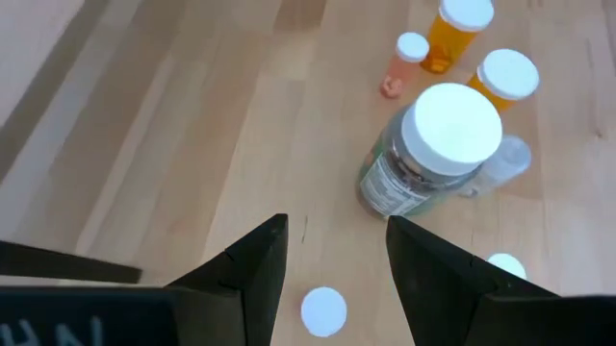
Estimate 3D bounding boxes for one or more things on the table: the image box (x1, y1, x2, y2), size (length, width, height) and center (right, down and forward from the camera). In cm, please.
1. orange pill bottle: [380, 33, 429, 98], [2.4, 2.4, 6.1], [8.1, -9.1, 27.7] cm

